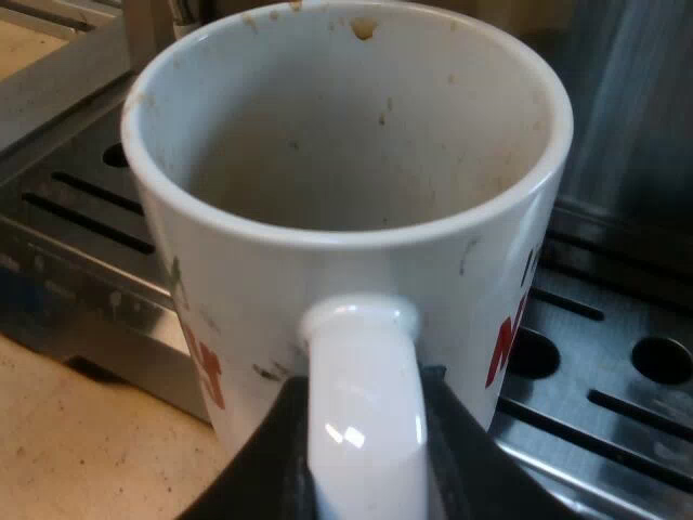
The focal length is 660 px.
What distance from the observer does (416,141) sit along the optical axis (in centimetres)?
16.8

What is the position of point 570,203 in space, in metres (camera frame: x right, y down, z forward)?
(0.082, -0.026, 0.254)

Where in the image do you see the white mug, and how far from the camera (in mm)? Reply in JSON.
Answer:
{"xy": [325, 271], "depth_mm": 100}

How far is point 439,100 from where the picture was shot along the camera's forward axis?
0.515 ft

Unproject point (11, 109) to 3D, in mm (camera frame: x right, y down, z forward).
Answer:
(-168, -79, 325)

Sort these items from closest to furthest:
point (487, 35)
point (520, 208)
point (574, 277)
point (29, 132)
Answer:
point (520, 208), point (487, 35), point (574, 277), point (29, 132)

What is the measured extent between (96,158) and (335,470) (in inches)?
9.58

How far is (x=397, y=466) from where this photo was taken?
8.5cm

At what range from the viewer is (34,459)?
247 millimetres

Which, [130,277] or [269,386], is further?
[130,277]

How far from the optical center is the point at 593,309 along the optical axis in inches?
8.84

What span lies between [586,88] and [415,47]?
0.09 meters

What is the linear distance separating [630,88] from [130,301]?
0.18m

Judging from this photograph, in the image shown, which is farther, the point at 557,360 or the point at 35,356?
the point at 35,356

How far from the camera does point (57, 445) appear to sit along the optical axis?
25.1 centimetres

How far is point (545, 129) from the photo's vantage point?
12.6cm

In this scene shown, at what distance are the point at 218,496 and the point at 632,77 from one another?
195 millimetres

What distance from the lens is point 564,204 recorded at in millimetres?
255
